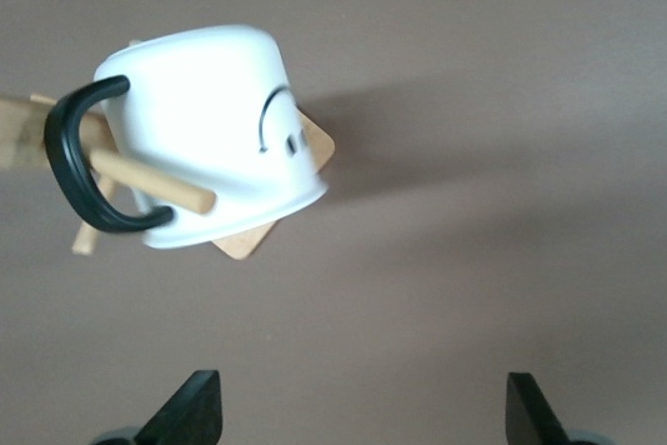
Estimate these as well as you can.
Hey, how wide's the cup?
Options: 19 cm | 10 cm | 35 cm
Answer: 10 cm
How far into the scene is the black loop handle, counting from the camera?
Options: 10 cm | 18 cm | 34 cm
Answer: 18 cm
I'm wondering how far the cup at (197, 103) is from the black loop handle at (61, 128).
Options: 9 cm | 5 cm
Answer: 5 cm
